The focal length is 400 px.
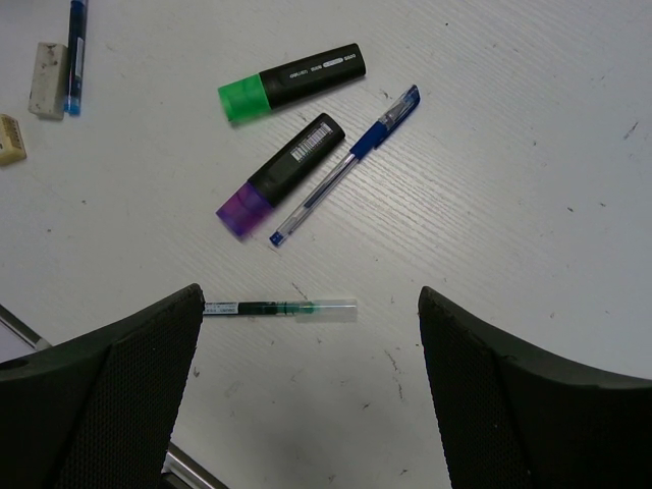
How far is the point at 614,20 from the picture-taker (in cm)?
27.7

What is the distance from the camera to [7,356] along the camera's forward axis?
29.6cm

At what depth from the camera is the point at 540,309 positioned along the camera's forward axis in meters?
0.271

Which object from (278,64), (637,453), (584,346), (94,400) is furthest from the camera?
(278,64)

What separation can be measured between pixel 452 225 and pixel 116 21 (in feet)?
0.982

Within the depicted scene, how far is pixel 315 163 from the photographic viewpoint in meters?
0.280

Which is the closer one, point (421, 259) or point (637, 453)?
point (637, 453)

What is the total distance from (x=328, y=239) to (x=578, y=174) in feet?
0.587

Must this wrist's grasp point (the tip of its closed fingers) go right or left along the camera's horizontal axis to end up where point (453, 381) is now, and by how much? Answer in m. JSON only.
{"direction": "right", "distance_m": 0.041}

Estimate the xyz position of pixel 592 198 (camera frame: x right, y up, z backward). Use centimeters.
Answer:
(18.3, 3.6, -27.2)

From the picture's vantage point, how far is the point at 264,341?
284mm

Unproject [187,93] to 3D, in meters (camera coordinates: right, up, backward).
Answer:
(-0.104, 0.119, -0.299)

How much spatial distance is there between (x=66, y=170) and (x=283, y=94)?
0.178m

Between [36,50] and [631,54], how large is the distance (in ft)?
1.450

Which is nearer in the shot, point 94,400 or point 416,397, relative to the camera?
point 94,400

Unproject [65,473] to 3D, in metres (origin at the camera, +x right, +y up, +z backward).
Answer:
(-0.049, -0.042, -0.074)

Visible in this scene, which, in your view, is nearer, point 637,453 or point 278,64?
point 637,453

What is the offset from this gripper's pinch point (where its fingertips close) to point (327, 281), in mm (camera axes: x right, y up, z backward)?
(7, -5, -134)

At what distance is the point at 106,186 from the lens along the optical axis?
0.300 meters

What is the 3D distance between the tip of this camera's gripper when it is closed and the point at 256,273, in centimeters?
14.5

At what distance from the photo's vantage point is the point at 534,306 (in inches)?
10.69

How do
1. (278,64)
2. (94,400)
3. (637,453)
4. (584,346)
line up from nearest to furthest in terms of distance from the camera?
(637,453) → (94,400) → (584,346) → (278,64)

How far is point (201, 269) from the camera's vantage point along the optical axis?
291 mm

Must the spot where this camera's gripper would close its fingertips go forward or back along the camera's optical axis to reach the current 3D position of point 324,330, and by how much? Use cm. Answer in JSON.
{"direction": "forward", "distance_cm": 13.2}

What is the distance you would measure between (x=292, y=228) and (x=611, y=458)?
0.244 metres

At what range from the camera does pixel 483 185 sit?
278 millimetres

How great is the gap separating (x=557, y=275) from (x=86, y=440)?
28.3cm
